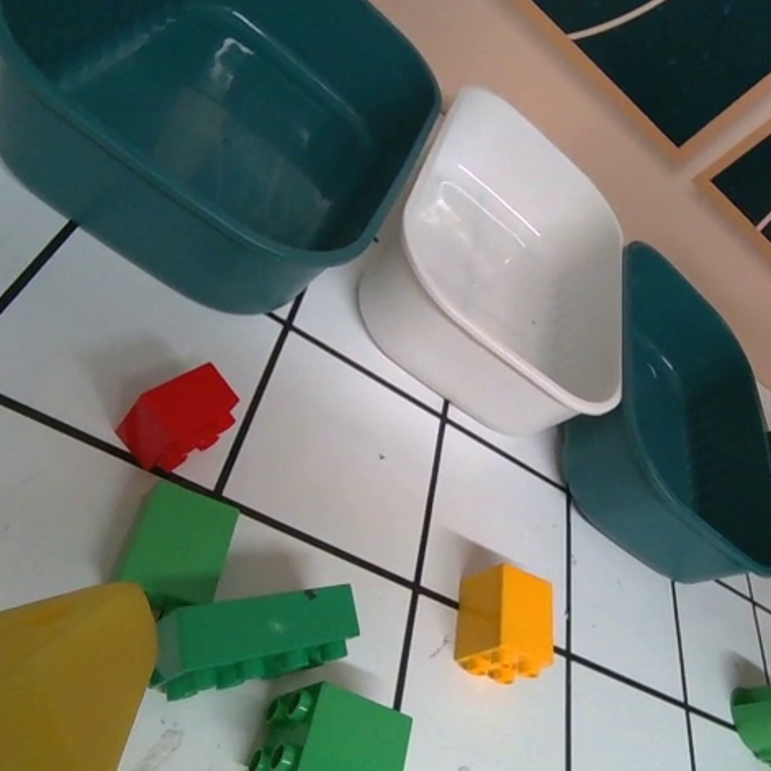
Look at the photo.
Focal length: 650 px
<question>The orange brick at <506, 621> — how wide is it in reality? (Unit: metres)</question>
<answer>0.044 m</answer>
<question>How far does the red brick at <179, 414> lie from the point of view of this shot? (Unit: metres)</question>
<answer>0.229 m</answer>
